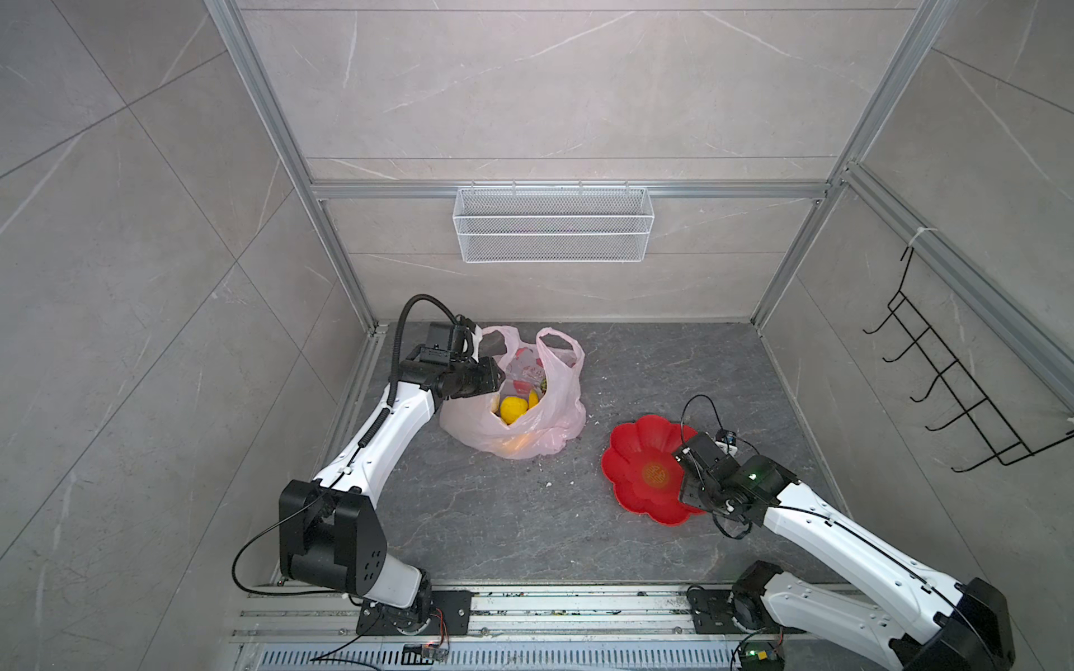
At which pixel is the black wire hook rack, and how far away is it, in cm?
(941, 364), 71.3 cm
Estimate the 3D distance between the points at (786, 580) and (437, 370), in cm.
62.8
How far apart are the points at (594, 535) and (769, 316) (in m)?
0.852
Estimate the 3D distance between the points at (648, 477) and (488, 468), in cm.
36.6
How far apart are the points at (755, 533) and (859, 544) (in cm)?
42.4
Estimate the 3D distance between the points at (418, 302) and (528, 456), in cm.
45.6
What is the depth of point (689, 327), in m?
1.222
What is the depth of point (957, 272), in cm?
64.9
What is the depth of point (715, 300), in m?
1.218
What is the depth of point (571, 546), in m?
0.831
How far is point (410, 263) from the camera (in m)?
1.108
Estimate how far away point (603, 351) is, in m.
1.162
